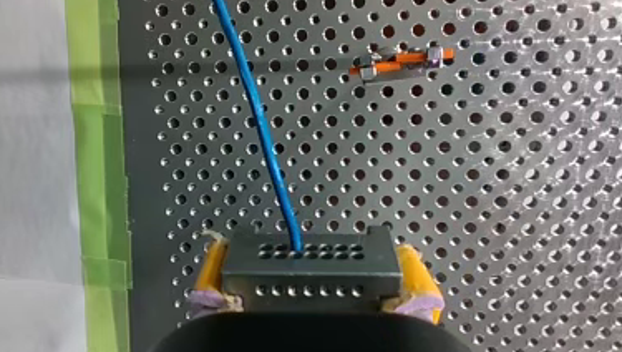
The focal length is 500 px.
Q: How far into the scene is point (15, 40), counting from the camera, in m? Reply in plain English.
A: Seen from the camera, point (15, 40) lies at a depth of 0.384 metres.
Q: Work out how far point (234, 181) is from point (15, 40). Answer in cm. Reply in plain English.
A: Point (15, 40) lies at a distance from point (234, 181) of about 20.0 centimetres.
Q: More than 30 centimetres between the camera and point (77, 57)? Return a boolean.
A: true
